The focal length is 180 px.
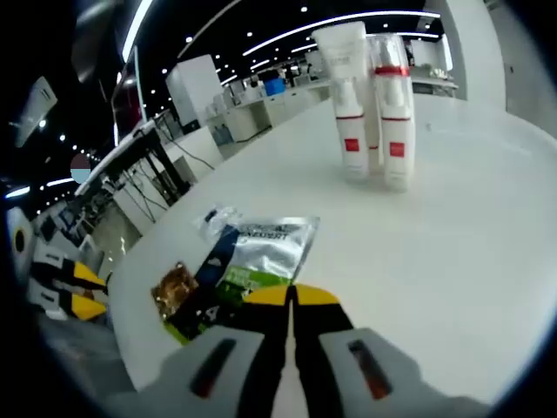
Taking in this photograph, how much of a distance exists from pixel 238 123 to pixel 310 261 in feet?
11.54

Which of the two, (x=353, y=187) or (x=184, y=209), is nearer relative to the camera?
(x=353, y=187)

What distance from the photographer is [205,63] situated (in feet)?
10.08

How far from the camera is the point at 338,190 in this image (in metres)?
0.20

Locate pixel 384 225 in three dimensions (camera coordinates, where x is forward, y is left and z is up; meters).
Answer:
(0.147, -0.084, -0.019)

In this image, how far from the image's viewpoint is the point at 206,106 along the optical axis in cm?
344.9

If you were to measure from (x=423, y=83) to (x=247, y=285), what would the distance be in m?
2.46

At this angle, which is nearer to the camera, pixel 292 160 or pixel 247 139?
pixel 292 160

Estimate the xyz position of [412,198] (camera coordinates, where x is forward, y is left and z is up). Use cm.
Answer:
(15.8, -12.6, 0.6)

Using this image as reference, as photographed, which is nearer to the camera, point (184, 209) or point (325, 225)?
point (325, 225)

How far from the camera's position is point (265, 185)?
26.4 centimetres

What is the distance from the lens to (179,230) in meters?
0.24

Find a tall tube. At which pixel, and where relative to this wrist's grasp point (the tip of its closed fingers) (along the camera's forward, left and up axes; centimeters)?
(340, 96), offset (2.1, -3.7, 15.9)

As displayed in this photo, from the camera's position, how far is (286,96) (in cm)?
231.2

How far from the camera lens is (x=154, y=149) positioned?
470 mm

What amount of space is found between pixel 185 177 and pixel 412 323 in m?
2.11

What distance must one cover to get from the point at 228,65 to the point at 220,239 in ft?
18.59

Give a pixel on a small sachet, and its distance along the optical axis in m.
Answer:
(212, 216), 0.241 m

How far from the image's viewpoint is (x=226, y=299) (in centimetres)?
12.9
